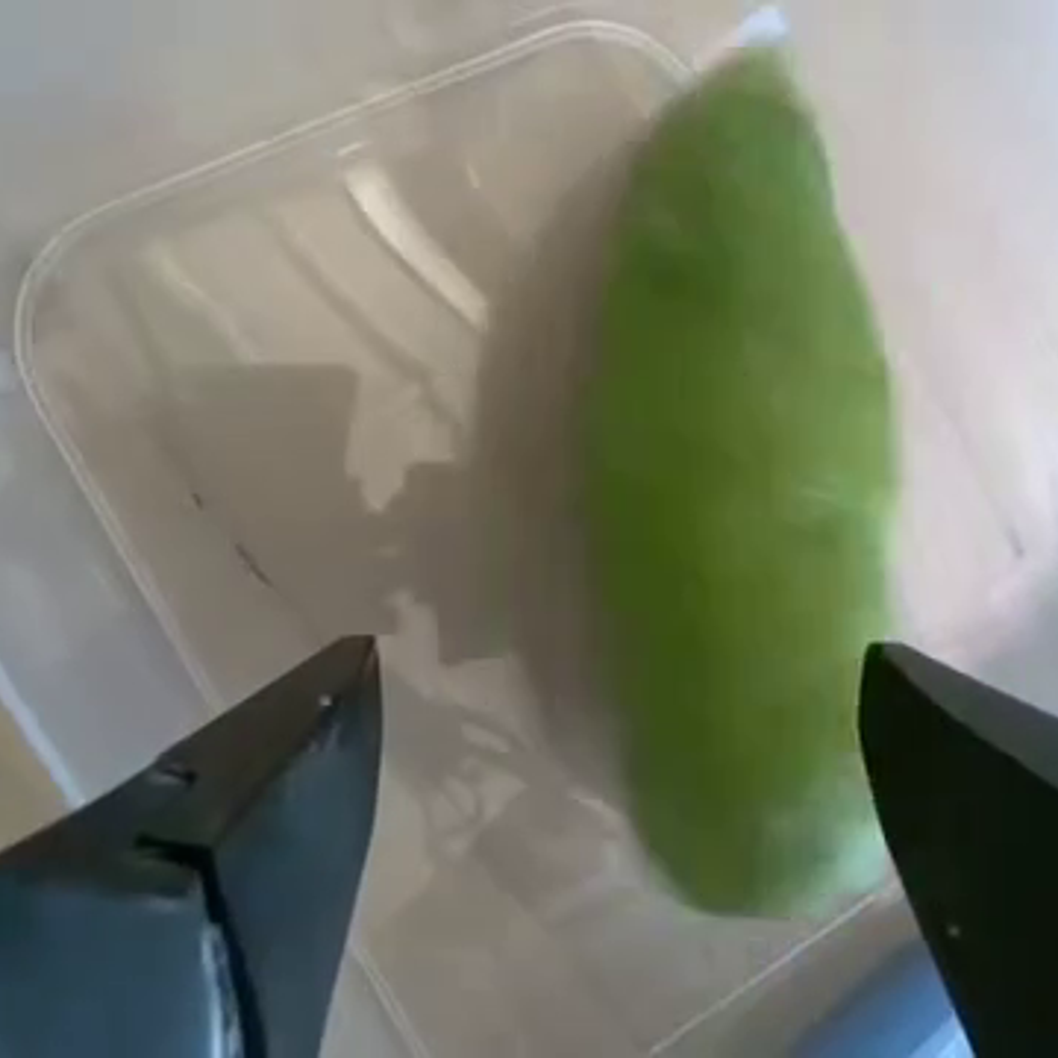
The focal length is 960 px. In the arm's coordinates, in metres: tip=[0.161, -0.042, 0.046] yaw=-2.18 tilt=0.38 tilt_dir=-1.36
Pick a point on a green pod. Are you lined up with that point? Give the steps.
Green pod: pixel (736, 407)
Where the gripper would land: (525, 608)
Offset right in the picture ≈ 0.026 m
Offset up in the picture ≈ 0.034 m
Picture right, in the arm's axes = (cos(yaw), sin(yaw)) = (cos(-2.18), sin(-2.18)) = (-0.572, -0.820)
Picture up, in the arm's axes = (-sin(yaw), cos(yaw)) = (0.820, -0.572)
Move = offset right × picture right + offset up × picture up = 0.026 × (-0.572, -0.820) + 0.034 × (0.820, -0.572) = (0.013, -0.041) m
New position = tip + move = (0.161, -0.042) + (0.013, -0.041) = (0.174, -0.083) m
Length of the move = √(0.013² + (-0.041)²) = 0.043 m
Lined up (within 0.02 m)? 0.043 ≥ 0.02, so no
